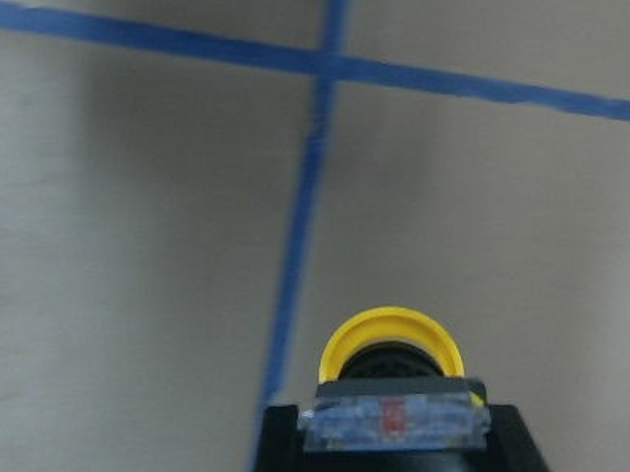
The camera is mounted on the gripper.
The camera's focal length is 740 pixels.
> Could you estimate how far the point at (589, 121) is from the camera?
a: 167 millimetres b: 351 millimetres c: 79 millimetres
b
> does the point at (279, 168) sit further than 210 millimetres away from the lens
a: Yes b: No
a
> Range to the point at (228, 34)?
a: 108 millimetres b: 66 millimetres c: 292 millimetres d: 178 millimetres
c
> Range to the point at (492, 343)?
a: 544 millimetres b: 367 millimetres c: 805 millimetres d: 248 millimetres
b
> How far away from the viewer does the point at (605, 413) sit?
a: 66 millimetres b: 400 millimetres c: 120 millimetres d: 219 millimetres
b
